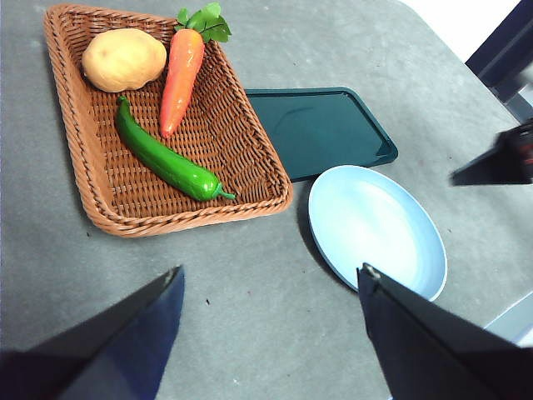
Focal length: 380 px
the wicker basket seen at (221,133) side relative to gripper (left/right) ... Left
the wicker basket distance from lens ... 446 mm
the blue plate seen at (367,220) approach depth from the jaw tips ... 346 mm
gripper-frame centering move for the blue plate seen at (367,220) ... Right by 126 mm, down by 128 mm
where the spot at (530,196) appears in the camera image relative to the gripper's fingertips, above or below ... Above
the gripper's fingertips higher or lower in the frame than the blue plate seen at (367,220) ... Lower
